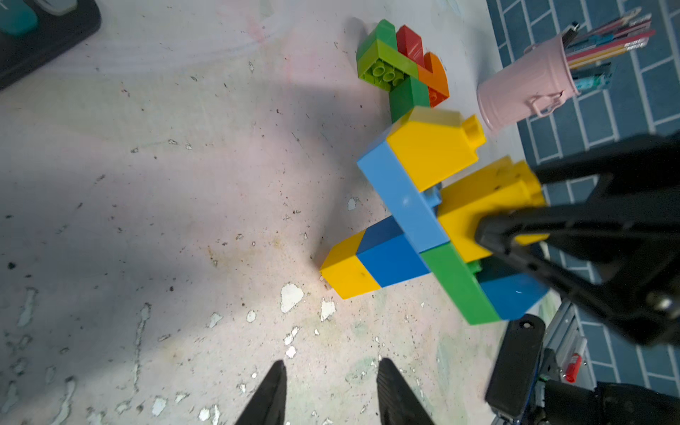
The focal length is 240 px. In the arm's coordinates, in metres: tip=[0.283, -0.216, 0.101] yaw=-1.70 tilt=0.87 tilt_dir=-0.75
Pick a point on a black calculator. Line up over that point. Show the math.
Black calculator: at (55, 33)
Spot straight below the gripper: (258, 327)
Gap right in the picture ≈ -0.118 m
Gap up in the picture ≈ 0.146 m
Picture right, in the arm's axes = (cos(yaw), sin(yaw)) = (cos(-1.70), sin(-1.70)) = (-0.129, -0.992)
Picture up, in the arm's axes = (-sin(yaw), cos(yaw)) = (0.992, -0.129)
Move = gap right × picture right + gap up × picture up = -0.118 × (-0.129, -0.992) + 0.146 × (0.992, -0.129) = (0.160, 0.098) m
Goal = tip + move = (0.283, -0.216) + (0.160, 0.098) = (0.443, -0.118) m
Length of the move = √(0.160² + 0.098²) = 0.188 m
Lined up to begin with (within 0.02 m)? 0.188 ≥ 0.02, so no
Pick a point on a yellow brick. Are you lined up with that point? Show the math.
Yellow brick: at (433, 140)
Spot straight below the gripper: (258, 327)
Gap right in the picture ≈ 0.034 m
Gap up in the picture ≈ 0.088 m
Picture right, in the arm's axes = (cos(yaw), sin(yaw)) = (cos(-1.70), sin(-1.70)) = (-0.129, -0.992)
Picture up, in the arm's axes = (-sin(yaw), cos(yaw)) = (0.992, -0.129)
Move = gap right × picture right + gap up × picture up = 0.034 × (-0.129, -0.992) + 0.088 × (0.992, -0.129) = (0.083, -0.045) m
Goal = tip + move = (0.283, -0.216) + (0.083, -0.045) = (0.366, -0.261) m
Length of the move = √(0.083² + (-0.045)²) = 0.094 m
Lined up (within 0.02 m)? 0.094 ≥ 0.02, so no
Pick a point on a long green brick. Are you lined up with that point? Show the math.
Long green brick: at (442, 259)
Spot straight below the gripper: (258, 327)
Gap right in the picture ≈ 0.070 m
Gap up in the picture ≈ 0.040 m
Picture right, in the arm's axes = (cos(yaw), sin(yaw)) = (cos(-1.70), sin(-1.70)) = (-0.129, -0.992)
Picture up, in the arm's axes = (-sin(yaw), cos(yaw)) = (0.992, -0.129)
Move = gap right × picture right + gap up × picture up = 0.070 × (-0.129, -0.992) + 0.040 × (0.992, -0.129) = (0.031, -0.075) m
Goal = tip + move = (0.283, -0.216) + (0.031, -0.075) = (0.314, -0.291) m
Length of the move = √(0.031² + (-0.075)²) = 0.081 m
Lined up (within 0.02 m)? 0.081 ≥ 0.02, so no
